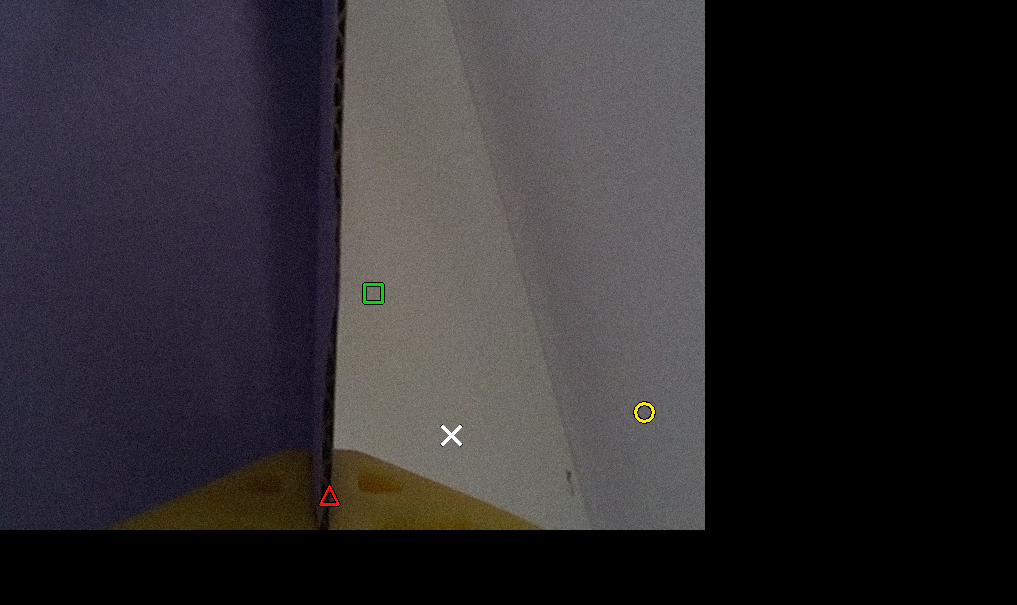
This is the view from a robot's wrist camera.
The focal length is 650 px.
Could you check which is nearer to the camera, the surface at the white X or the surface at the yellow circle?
The surface at the white X.
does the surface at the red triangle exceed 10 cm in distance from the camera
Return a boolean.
False
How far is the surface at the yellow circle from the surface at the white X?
25.2 cm.
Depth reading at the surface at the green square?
30.2 cm.
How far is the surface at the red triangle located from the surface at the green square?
22.8 cm.
